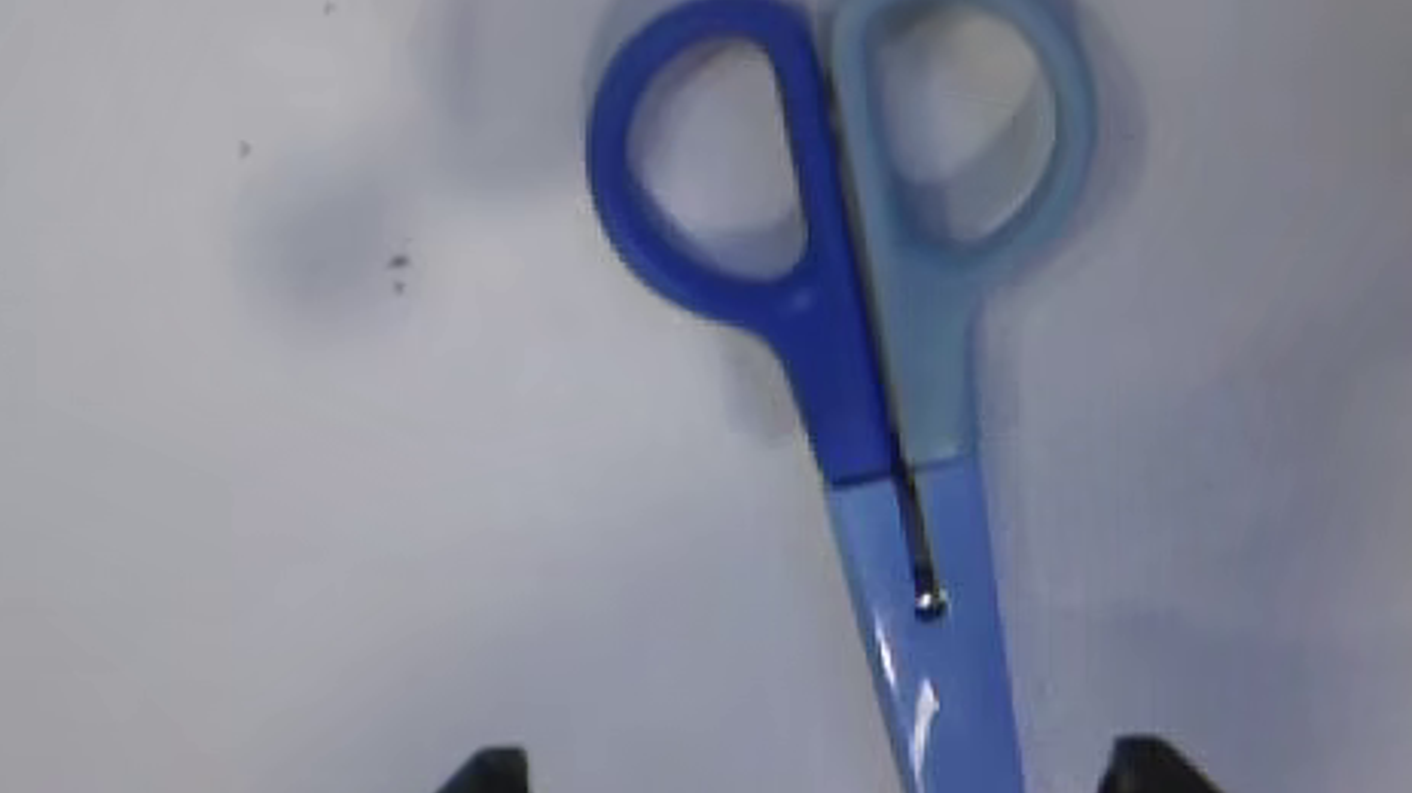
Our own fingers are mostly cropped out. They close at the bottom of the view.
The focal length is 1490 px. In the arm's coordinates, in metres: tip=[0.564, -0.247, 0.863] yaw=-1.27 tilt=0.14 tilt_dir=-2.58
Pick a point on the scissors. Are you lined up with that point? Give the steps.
Scissors: pixel (864, 382)
Where the gripper would land: (780, 409)
Gap right in the picture ≈ 0.009 m
Gap up in the picture ≈ 0.007 m
Picture right, in the arm's axes = (cos(yaw), sin(yaw)) = (cos(-1.27), sin(-1.27)) = (0.296, -0.955)
Picture up, in the arm's axes = (-sin(yaw), cos(yaw)) = (0.955, 0.296)
Move = gap right × picture right + gap up × picture up = 0.009 × (0.296, -0.955) + 0.007 × (0.955, 0.296) = (0.009, -0.007) m
New position = tip + move = (0.564, -0.247) + (0.009, -0.007) = (0.573, -0.254) m
Length of the move = √(0.009² + (-0.007)²) = 0.011 m
Lined up (within 0.02 m)? 0.011 < 0.02, so yes
